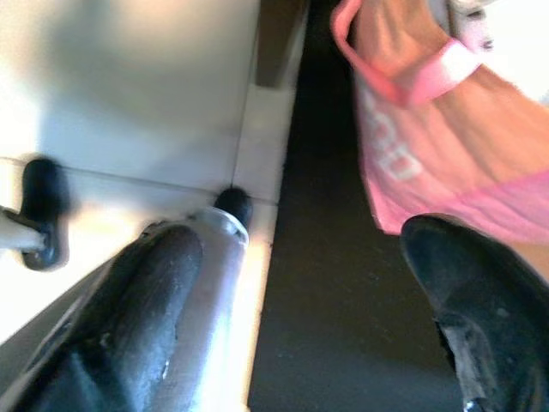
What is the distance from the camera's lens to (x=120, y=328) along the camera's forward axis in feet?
0.199

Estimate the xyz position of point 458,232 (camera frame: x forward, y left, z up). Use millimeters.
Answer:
(80, -43, -7)

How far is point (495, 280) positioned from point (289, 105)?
0.573 meters

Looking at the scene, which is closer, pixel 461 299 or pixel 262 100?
pixel 461 299

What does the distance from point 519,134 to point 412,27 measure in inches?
4.45

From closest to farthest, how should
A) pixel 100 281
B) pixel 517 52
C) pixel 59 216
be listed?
pixel 100 281, pixel 517 52, pixel 59 216

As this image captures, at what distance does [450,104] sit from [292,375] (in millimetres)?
535

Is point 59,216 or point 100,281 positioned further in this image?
point 59,216

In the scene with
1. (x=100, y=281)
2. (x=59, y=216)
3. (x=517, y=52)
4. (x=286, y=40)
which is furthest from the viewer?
(x=59, y=216)

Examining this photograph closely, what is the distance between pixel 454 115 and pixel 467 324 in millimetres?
253

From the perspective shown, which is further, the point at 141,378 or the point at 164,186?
the point at 164,186

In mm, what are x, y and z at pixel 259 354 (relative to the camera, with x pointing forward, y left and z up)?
(618, 23, -276)

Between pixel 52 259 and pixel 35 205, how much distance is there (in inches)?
3.81

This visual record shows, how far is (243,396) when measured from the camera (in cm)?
61.5

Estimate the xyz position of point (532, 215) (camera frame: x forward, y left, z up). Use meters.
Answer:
(0.312, -0.236, -0.014)

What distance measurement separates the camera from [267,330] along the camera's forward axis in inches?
24.30

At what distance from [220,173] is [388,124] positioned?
32.4 centimetres

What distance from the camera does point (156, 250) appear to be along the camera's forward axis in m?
0.079

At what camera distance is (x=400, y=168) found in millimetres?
393

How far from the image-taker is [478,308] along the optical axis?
0.071m

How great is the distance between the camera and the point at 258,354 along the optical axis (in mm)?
618

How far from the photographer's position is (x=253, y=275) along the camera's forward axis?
0.612 metres

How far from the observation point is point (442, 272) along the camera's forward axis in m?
0.085
